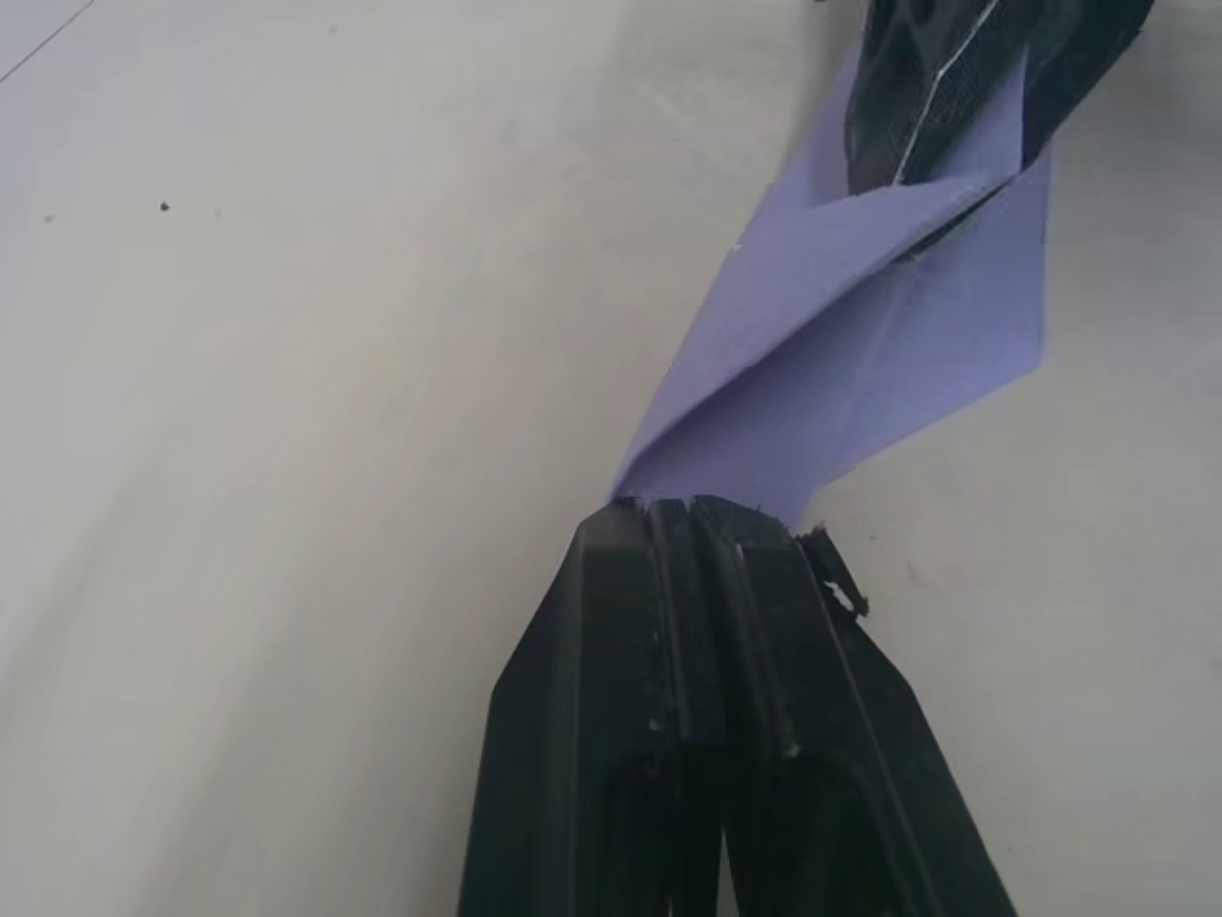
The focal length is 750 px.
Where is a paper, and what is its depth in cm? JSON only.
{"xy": [795, 316], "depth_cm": 10.8}
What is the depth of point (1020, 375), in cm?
11.5
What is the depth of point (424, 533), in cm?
11.4
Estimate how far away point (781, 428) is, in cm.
10.3
